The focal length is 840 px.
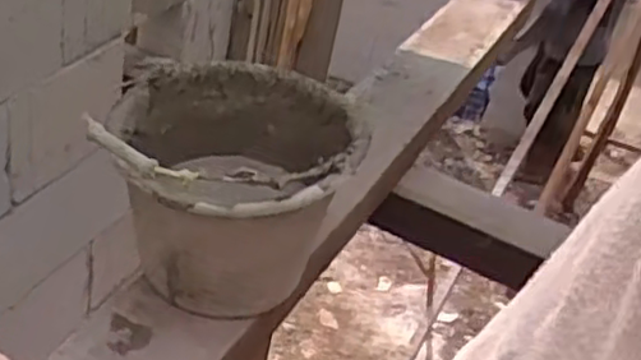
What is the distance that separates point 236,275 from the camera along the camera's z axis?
2.811 ft

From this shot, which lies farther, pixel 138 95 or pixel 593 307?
pixel 138 95

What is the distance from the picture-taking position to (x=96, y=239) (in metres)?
1.511

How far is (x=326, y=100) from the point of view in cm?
95.9

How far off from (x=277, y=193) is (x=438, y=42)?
37.13 inches

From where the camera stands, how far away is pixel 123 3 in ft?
4.242

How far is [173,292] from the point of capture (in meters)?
0.902

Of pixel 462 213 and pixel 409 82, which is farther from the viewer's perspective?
pixel 409 82

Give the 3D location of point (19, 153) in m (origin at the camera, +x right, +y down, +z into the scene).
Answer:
(-0.442, -0.039, 1.194)

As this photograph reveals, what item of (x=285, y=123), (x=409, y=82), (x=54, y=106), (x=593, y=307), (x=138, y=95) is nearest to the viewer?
(x=593, y=307)

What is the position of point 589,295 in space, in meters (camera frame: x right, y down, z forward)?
(0.085, 0.037, 0.282)

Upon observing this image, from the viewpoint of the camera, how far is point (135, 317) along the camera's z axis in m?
0.896

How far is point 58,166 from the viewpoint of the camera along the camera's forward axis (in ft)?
4.101

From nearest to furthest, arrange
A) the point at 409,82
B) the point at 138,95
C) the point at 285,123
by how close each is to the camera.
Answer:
1. the point at 138,95
2. the point at 285,123
3. the point at 409,82

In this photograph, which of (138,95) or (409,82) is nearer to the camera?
(138,95)

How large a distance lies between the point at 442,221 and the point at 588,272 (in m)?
1.004

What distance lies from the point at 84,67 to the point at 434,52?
68.2 cm

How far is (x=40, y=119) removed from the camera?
3.948 feet

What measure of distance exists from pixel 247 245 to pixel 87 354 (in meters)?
0.198

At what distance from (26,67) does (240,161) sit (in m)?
0.376

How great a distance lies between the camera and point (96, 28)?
1.242 meters

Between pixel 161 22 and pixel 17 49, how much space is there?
1.248ft

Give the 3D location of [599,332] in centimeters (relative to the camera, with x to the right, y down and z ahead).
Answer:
(8.5, 4.7, 27.3)
